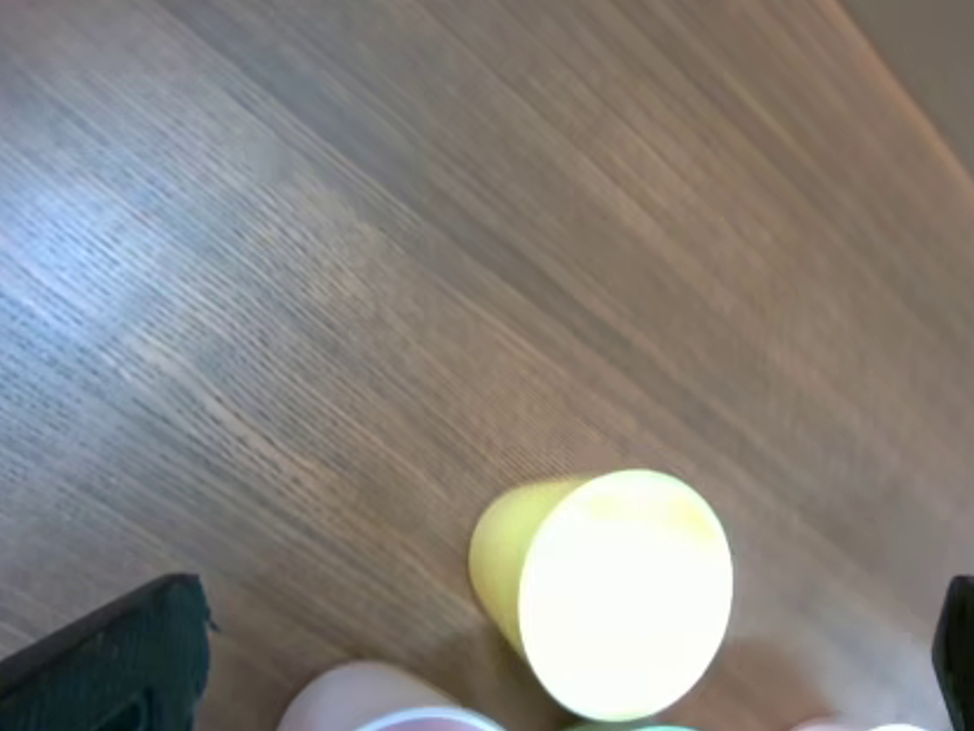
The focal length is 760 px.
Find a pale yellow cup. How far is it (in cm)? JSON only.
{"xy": [602, 575], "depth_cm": 24.3}
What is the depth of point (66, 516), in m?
0.247
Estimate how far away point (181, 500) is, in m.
0.262
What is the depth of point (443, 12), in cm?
32.0
